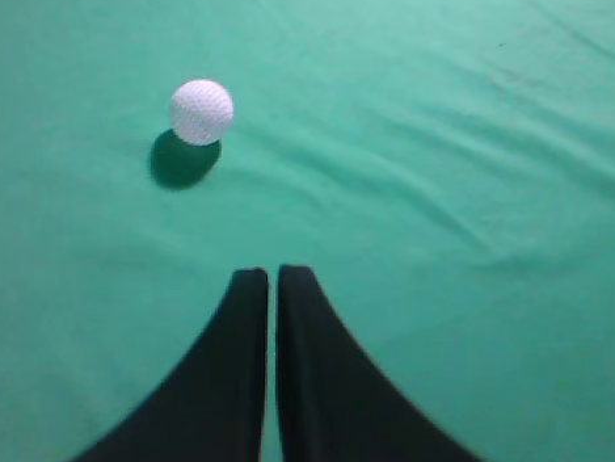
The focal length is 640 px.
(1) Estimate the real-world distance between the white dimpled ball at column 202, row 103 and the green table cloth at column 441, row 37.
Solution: Roughly 0.220m in a straight line.
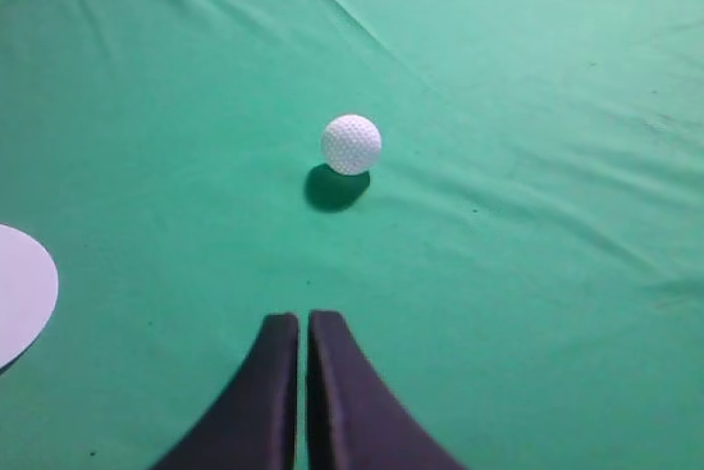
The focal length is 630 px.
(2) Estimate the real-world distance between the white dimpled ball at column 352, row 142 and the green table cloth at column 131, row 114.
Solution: Roughly 0.184m in a straight line.
